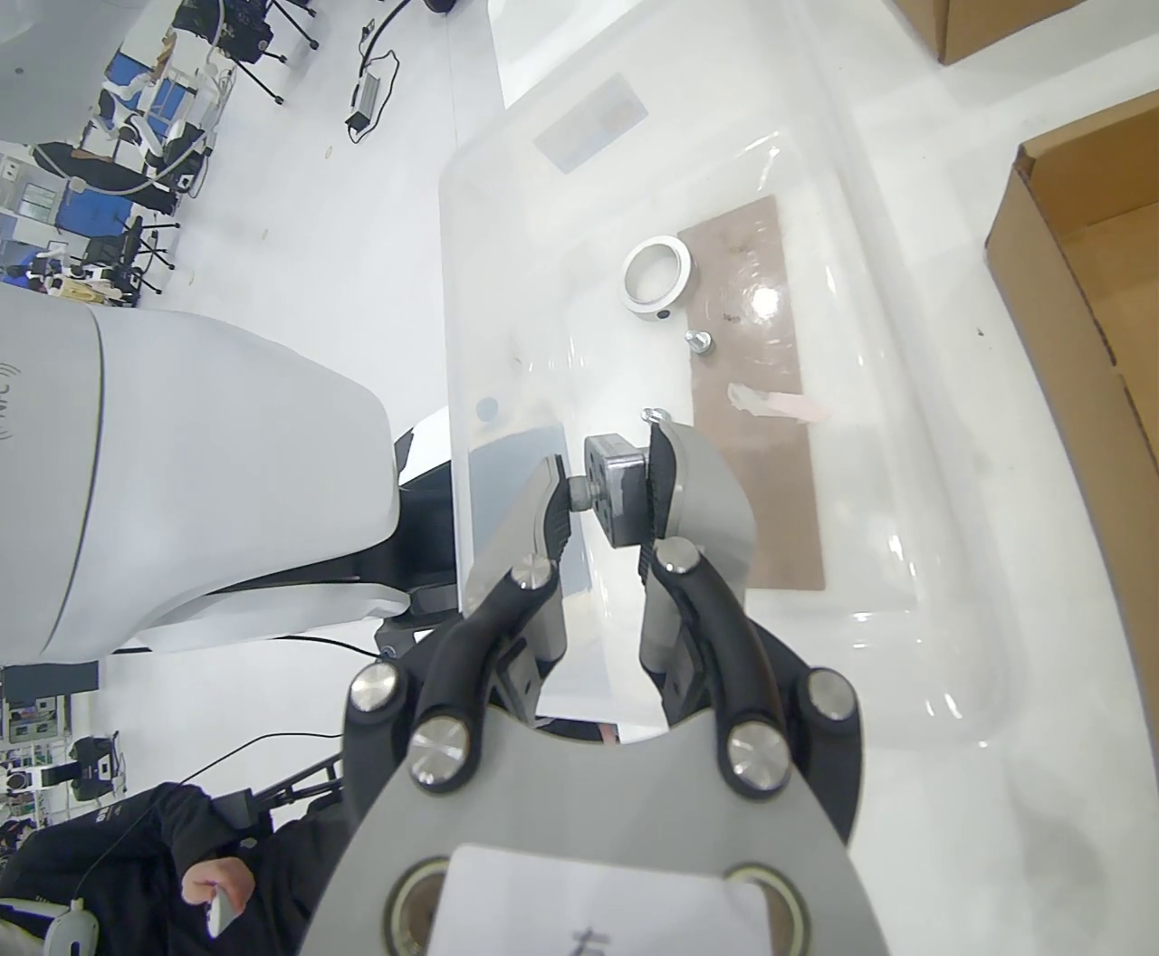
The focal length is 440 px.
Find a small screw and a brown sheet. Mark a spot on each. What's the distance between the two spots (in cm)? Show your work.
Small screw: pixel (700, 341), depth: about 24.5 cm
Brown sheet: pixel (760, 451), depth: about 23.4 cm
Difference across the image: about 6.8 cm
Depth difference = 24.5 - 23.4 = 1.1 cm
Straight-line distance = sqrt(difference across the image^2 + depth difference^2) = sqrt(6.8^2 + 1.1^2) = 6.9 cm
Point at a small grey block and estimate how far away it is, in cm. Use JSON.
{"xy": [621, 493], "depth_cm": 11.8}
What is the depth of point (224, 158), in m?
2.85
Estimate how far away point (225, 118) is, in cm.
299.8
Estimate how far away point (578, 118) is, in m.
0.23
